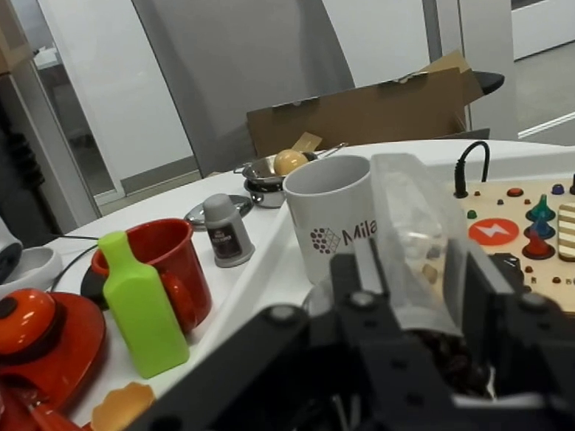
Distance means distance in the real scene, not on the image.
[request] Judging from the image, how far is point (242, 106) from point (124, 305)? Tell me briefly.
[reply] Close to 758 millimeters.
[request] Would you say point (404, 24) or point (218, 354) is farther from the camera? Answer in a sentence.
[reply] I think point (404, 24).
[request] For this image, determine the depth of point (124, 305). Tell me briefly.
[reply] Roughly 419 millimeters from the viewpoint.
[request] Depth of point (360, 17) from the viewer? Tell me briefly.
[reply] Approximately 1709 millimeters.
[request] What distance is point (207, 295) from the camera at? Tell me briefly.
[reply] Estimated at 502 millimeters.
[request] Depth reading at point (242, 106)? Tell me briefly.
[reply] Approximately 1118 millimeters.
[request] Range to point (374, 393)? Answer in a sentence.
[reply] I'd say 91 millimeters.
